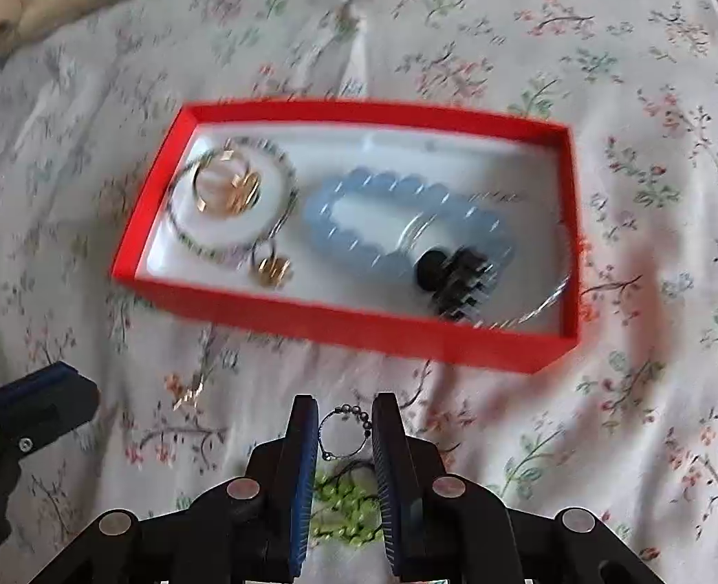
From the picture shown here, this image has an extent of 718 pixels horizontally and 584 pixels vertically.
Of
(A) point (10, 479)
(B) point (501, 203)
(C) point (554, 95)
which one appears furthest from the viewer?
(C) point (554, 95)

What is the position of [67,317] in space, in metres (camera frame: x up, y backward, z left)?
(-0.015, -0.220, 0.182)

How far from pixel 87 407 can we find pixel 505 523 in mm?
146

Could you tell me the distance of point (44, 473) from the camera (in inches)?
7.31

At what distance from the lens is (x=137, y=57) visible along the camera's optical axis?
303 mm

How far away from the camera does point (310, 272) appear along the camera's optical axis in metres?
0.165

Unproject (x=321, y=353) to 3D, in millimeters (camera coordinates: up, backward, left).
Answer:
(-28, -189, 17)

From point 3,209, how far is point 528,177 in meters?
0.421

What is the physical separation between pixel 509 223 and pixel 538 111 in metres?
0.107

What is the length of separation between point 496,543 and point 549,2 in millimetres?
328

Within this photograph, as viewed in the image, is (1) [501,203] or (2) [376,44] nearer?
(1) [501,203]

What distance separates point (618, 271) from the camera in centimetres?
18.3

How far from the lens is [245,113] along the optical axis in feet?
0.594

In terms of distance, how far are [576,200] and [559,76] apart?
0.136m

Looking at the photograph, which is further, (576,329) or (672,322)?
(672,322)

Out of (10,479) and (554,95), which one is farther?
(554,95)

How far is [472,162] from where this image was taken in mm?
169

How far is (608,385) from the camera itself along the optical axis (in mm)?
163

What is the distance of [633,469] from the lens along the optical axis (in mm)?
148

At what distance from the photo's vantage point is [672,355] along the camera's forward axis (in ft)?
0.515

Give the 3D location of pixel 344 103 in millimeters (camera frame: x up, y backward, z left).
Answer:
(80, -168, 6)

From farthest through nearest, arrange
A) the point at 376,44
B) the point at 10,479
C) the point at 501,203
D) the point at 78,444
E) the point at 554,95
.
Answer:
1. the point at 376,44
2. the point at 554,95
3. the point at 78,444
4. the point at 501,203
5. the point at 10,479

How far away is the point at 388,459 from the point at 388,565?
0.103m
